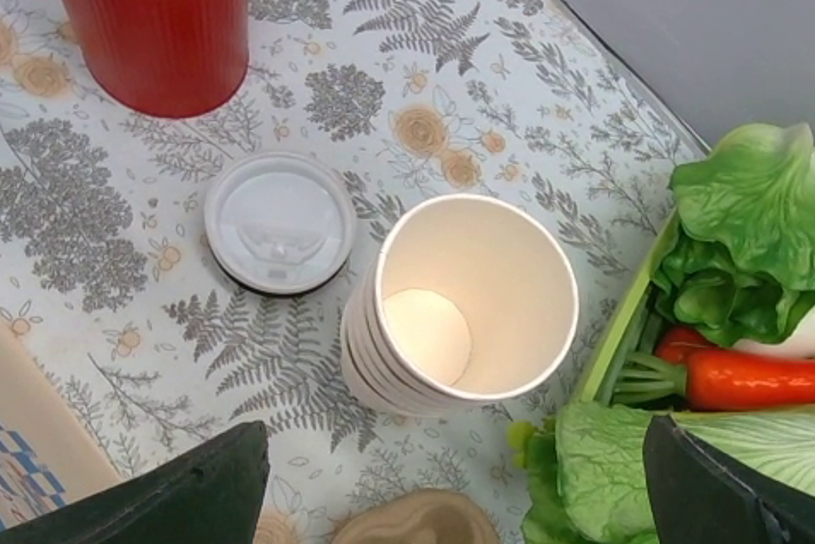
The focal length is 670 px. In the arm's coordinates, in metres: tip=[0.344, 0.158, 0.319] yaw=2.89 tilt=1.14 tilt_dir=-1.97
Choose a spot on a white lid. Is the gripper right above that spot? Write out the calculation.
White lid: pixel (277, 207)
Spot straight below the gripper: (318, 489)
Offset right in the picture: about -0.039 m
Offset up in the picture: about 0.173 m
Picture right, in the arm's axes = (cos(yaw), sin(yaw)) = (cos(2.89), sin(2.89)) = (-0.969, 0.249)
Picture up, in the arm's axes = (-sin(yaw), cos(yaw)) = (-0.249, -0.969)
Move = offset right * picture right + offset up * picture up = -0.039 * (-0.969, 0.249) + 0.173 * (-0.249, -0.969) = (-0.005, -0.177) m
New position = tip + move = (0.344, 0.158) + (-0.005, -0.177) = (0.339, -0.019) m
Length of the move = sqrt((-0.005)^2 + (-0.177)^2) = 0.177 m
Lined up (within 0.02 m)? 0.177 >= 0.02, so no
